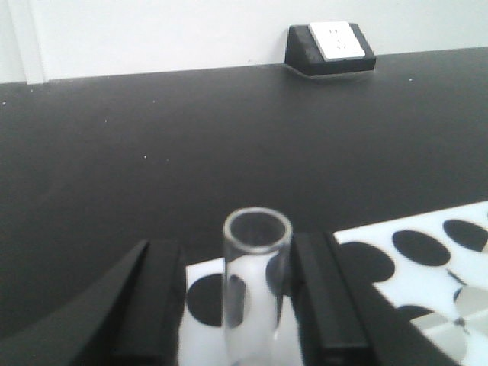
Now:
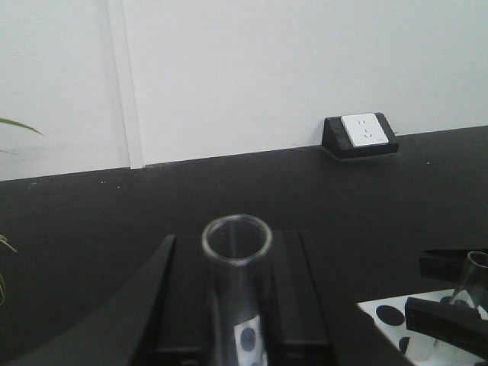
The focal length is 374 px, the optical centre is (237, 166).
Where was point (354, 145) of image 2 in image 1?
[326, 57]
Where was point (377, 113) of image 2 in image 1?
[350, 23]
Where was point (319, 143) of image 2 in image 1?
[282, 59]
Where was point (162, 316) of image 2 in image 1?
on the gripper
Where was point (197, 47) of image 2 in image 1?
out of view
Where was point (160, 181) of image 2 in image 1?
[68, 99]
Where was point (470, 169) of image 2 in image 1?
[460, 85]
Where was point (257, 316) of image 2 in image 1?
moved
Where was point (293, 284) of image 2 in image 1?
on the gripper
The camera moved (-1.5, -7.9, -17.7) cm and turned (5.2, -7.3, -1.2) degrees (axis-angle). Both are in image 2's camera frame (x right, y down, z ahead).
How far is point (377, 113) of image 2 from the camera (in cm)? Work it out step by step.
In image 1: (350, 23)
Lens distortion: small
Corrected for the turn = (350, 23) rotated by (-5.2, 7.3, 1.2) degrees = (403, 58)
Disparity in y = 58 − 113 = -55 px
Pixels from centre = 58 − 166 = -108 px
Depth = (focal length × move down − pixels from centre × move ahead) / disparity = (374 × (-7.9) − (-108) × (-17.7)) / (-55) = (-2954.6 − 1911.6) / (-55) = -4866.2 / (-55) = 88.5 cm
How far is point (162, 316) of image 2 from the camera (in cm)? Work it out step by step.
In image 1: it moves with the camera, so can't triangulate
Depth ≈ 8.3 cm
